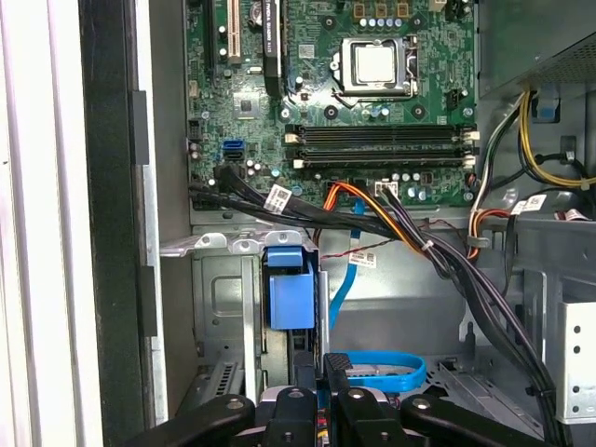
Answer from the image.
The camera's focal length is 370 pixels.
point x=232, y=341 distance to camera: 0.332 m
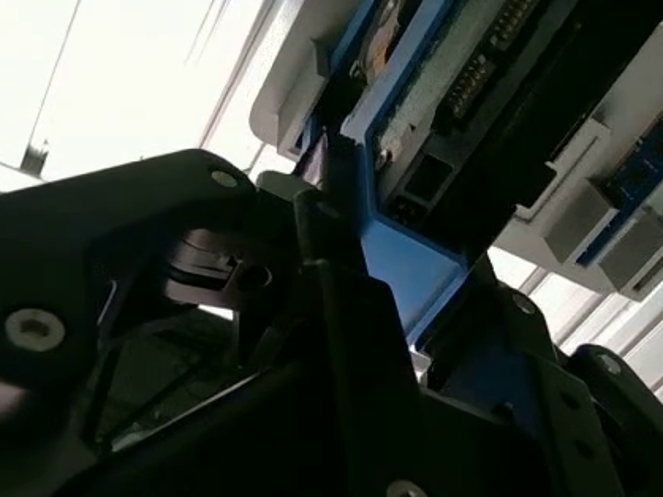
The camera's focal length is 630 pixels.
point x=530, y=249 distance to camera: 0.293 m
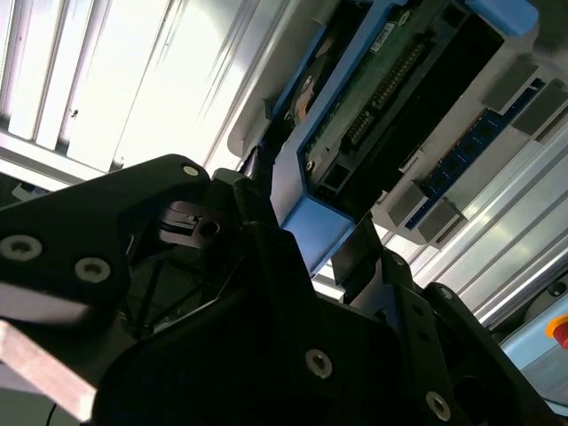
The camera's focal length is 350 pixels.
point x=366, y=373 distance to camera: 0.078 m
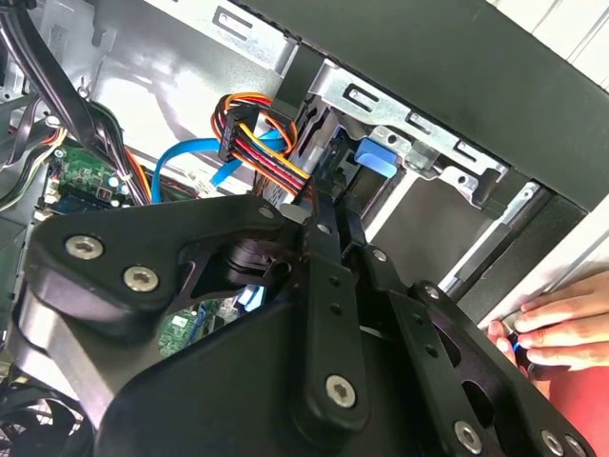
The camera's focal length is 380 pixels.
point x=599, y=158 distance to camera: 0.139 m
